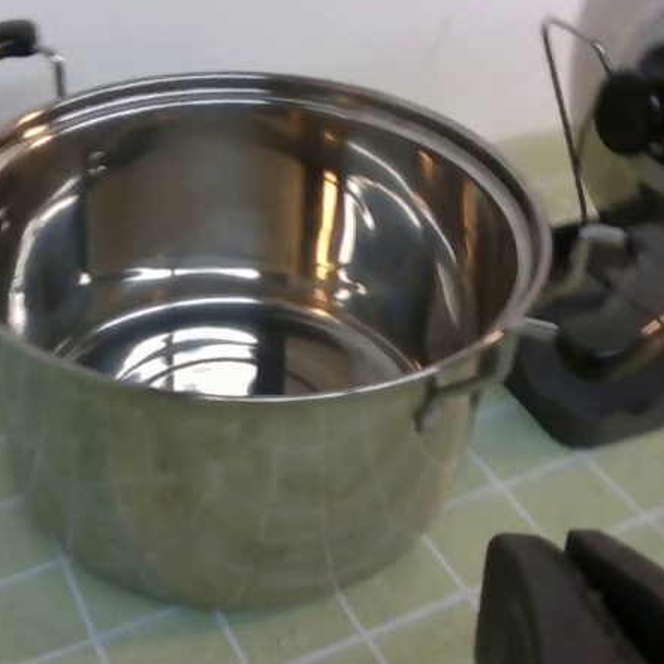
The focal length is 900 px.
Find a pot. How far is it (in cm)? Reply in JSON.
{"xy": [246, 290], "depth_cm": 49.4}
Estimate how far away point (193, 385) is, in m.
0.475
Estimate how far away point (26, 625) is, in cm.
37.1
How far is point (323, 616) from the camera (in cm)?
37.7
